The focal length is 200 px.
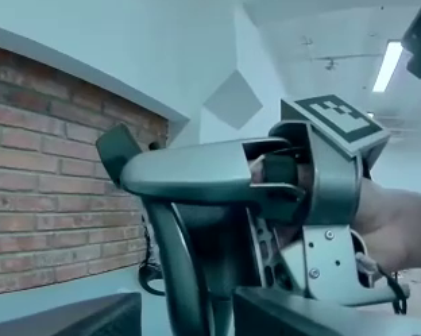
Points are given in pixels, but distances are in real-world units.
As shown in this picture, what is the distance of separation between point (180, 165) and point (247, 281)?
9.4 centimetres

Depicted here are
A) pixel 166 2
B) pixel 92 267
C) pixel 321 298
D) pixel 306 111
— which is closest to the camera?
pixel 321 298

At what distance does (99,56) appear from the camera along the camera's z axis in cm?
51.5

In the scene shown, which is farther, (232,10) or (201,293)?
(232,10)

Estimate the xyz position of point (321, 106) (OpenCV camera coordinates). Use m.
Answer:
(0.086, -0.049, 0.149)

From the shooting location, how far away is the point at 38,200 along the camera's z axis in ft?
1.55

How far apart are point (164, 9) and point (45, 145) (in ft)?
2.37

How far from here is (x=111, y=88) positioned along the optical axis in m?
0.62

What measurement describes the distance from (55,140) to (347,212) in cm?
70.0

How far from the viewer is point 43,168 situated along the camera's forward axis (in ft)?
1.61

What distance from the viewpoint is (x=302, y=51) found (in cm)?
275.1

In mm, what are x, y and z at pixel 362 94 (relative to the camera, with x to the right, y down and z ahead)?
(3074, -1516, 3631)

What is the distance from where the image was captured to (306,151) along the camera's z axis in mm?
132

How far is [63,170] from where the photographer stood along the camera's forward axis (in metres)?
0.55

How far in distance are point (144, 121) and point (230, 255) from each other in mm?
825

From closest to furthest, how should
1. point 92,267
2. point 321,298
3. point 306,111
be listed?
point 321,298 → point 306,111 → point 92,267

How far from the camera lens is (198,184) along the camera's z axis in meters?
0.12

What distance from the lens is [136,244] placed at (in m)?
0.80

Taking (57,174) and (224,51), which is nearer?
(57,174)

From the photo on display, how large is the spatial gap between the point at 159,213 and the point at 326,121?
0.13m

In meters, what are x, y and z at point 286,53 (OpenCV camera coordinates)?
(1.146, -1.712, 2.821)

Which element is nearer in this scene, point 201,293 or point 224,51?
point 201,293
